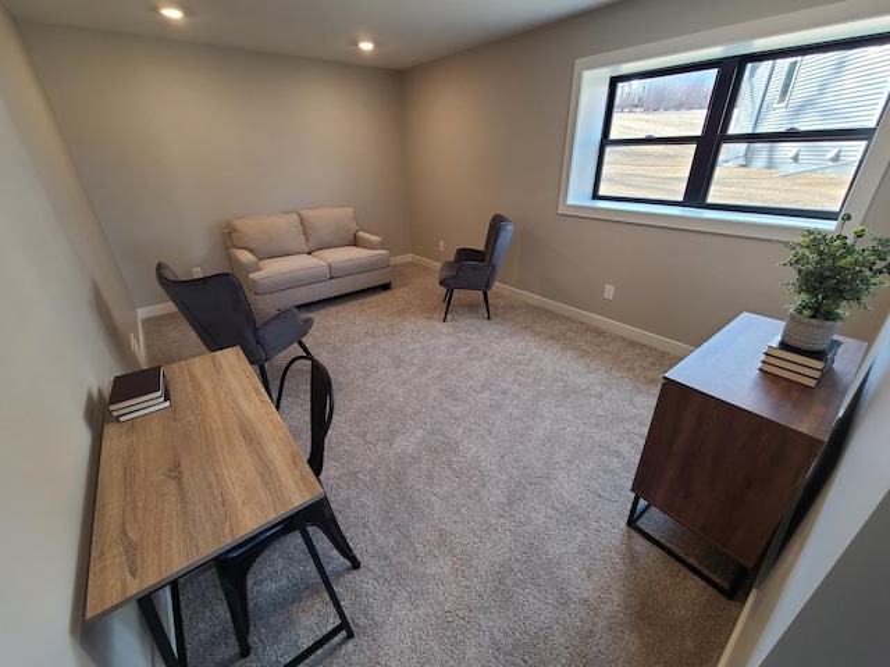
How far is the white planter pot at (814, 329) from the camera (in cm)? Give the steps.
Edges: (783, 328), (833, 338)
Real size ≈ 16.9 cm
Size in pixels = √((833 - 783)² + (338 - 328)²) = 51 px
Focal length ≈ 360 px
Depth = focal length · real size / size in pixels = 360 · 16.9 / 51 = 119.3 cm
